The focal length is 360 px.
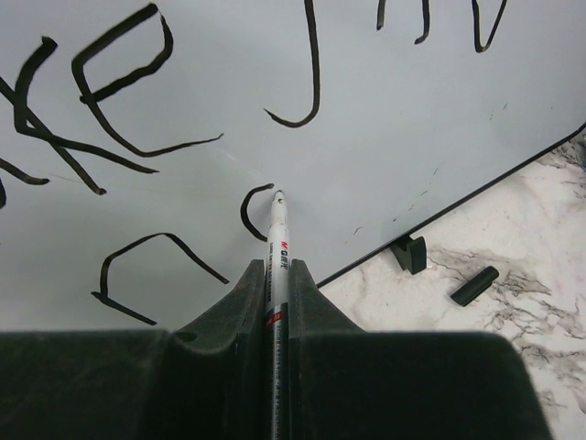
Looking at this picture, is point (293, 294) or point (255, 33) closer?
point (293, 294)

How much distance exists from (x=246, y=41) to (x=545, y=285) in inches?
11.79

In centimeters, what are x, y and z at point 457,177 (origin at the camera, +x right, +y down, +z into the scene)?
(11.3, -3.1, 25.1)

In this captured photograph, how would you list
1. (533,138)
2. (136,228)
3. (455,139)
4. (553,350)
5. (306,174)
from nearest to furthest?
(136,228) < (306,174) < (455,139) < (533,138) < (553,350)

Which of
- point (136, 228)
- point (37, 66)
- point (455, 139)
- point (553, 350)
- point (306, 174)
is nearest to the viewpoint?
point (37, 66)

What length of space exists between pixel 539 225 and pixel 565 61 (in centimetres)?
13.6

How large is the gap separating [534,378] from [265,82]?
304mm

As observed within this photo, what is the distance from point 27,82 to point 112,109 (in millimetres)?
25

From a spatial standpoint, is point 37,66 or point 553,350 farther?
point 553,350

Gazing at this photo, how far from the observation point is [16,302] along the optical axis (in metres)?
0.160

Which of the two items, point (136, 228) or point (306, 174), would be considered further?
point (306, 174)

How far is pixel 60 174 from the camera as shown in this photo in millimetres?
133

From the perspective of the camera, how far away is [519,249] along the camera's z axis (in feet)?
0.966

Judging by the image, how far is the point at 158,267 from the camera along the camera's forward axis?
0.184m

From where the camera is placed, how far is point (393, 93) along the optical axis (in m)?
0.176

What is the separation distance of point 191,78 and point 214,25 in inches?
0.79

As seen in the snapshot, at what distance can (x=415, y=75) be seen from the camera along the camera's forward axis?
0.573ft

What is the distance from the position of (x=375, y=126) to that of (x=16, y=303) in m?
0.190

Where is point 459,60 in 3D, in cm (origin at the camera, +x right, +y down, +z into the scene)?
(8.3, -8.2, 18.1)

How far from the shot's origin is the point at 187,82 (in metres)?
0.131

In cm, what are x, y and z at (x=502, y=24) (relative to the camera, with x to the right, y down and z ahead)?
(10.3, -9.8, 17.7)

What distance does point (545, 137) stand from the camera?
0.269m

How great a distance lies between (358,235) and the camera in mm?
243
